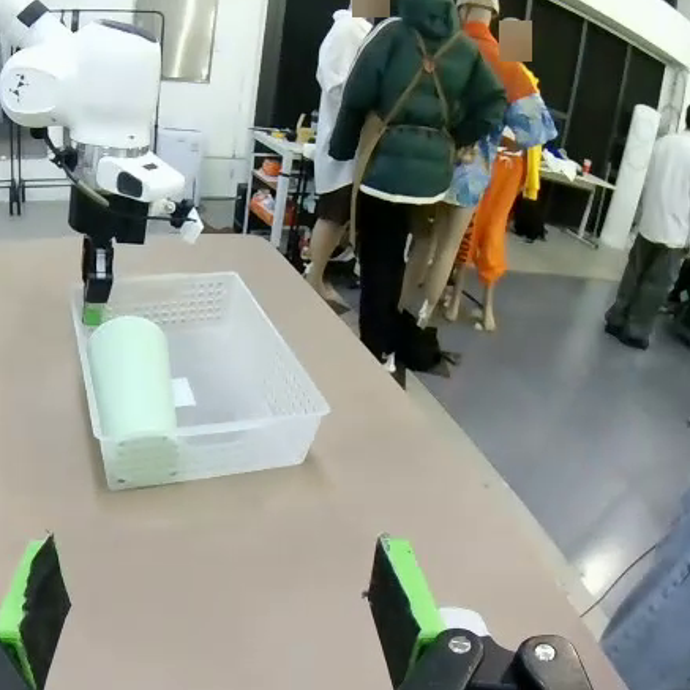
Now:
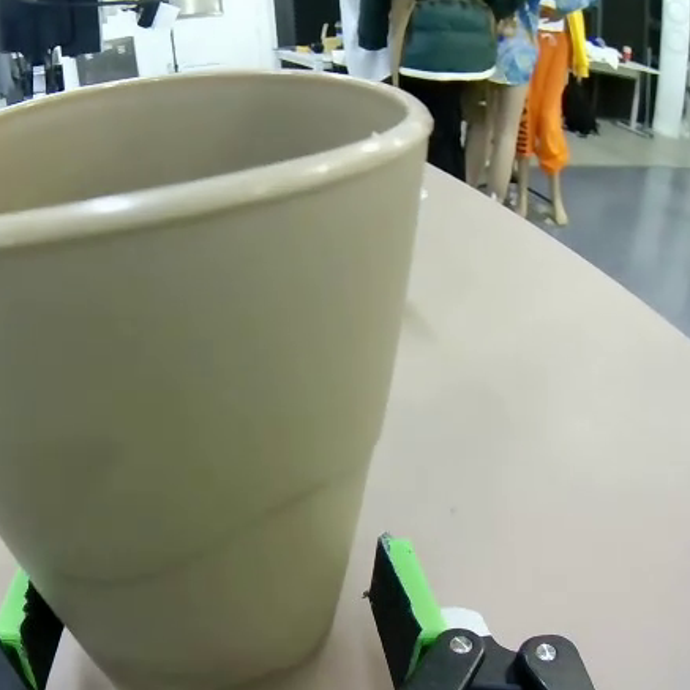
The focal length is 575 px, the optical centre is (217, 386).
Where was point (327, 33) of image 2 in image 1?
[303, 124]
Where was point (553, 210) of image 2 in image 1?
[483, 316]
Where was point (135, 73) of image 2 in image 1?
hidden
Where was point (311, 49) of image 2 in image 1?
[285, 136]
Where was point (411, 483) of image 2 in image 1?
[300, 565]
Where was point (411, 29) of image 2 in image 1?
[377, 151]
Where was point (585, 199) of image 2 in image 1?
[516, 309]
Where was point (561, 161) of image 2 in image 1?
[498, 273]
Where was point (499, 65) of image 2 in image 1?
[452, 188]
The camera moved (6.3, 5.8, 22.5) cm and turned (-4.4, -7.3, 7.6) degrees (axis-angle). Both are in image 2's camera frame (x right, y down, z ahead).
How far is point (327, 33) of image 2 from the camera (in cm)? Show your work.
In image 1: (303, 124)
Lens distortion: too large to triangulate
Estimated depth ≈ 266.1 cm
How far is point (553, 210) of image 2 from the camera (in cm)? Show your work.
In image 1: (483, 316)
Lens distortion: too large to triangulate
Estimated depth ≈ 233.9 cm
